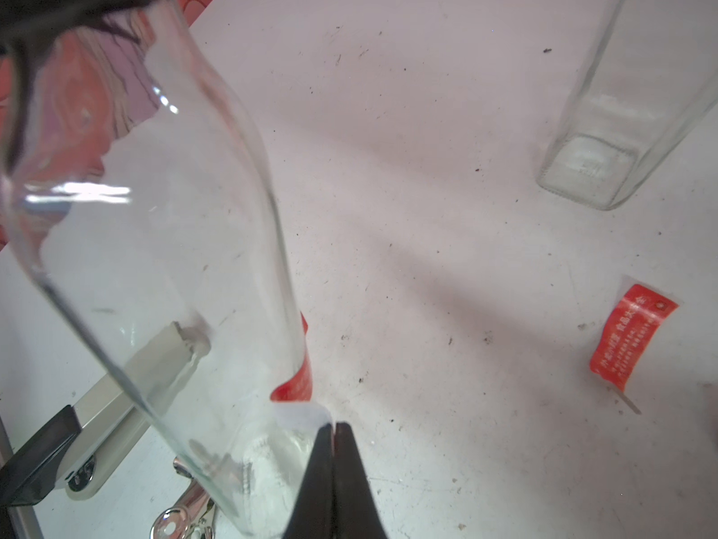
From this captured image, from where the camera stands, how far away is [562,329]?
199 mm

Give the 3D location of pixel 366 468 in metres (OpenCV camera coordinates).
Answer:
(0.004, 0.119, 0.195)

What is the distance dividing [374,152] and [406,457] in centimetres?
23.3

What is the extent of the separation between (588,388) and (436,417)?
0.087 m

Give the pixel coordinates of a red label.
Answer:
(295, 382)

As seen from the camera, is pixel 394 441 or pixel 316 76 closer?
pixel 394 441

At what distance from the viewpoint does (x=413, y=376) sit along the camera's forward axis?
20.8cm

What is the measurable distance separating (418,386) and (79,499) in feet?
0.926

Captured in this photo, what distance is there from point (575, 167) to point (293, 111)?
27.2 centimetres

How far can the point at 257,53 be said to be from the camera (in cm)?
39.5

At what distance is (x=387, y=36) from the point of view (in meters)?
0.342

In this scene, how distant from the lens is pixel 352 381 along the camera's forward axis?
216 mm

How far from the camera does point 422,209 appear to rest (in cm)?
25.3

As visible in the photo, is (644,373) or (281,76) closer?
(644,373)

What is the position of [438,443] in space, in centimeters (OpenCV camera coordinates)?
(4.8, 10.0, 19.1)

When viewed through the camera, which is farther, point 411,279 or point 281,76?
point 281,76

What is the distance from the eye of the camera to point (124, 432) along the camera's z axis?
23.0cm

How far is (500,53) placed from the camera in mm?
292
